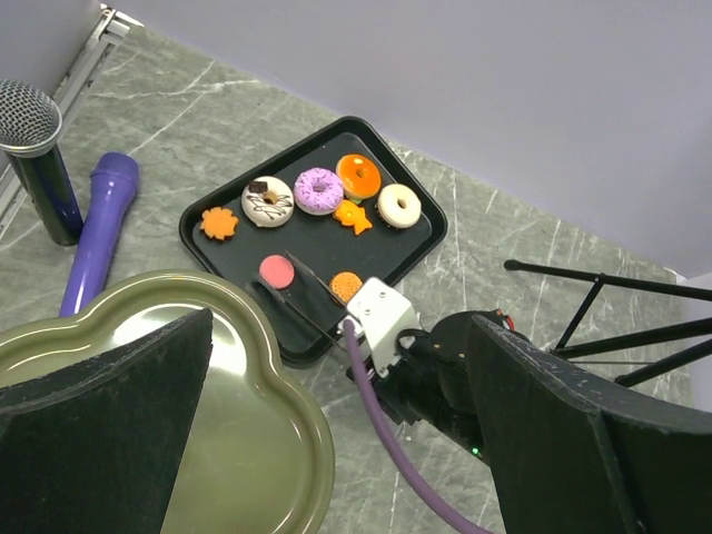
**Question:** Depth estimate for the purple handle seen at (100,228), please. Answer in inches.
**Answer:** Approximately 18.4 inches

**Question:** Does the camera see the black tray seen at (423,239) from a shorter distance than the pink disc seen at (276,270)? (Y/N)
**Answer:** N

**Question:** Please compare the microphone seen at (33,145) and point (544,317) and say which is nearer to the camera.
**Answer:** The microphone seen at (33,145)

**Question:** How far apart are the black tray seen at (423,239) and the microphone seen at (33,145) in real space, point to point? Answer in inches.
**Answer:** Approximately 19.7 inches

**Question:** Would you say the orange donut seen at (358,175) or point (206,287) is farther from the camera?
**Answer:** The orange donut seen at (358,175)

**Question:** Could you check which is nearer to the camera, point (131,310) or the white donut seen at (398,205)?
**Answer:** Point (131,310)

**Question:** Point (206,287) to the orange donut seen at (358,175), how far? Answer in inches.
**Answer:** Approximately 16.0 inches

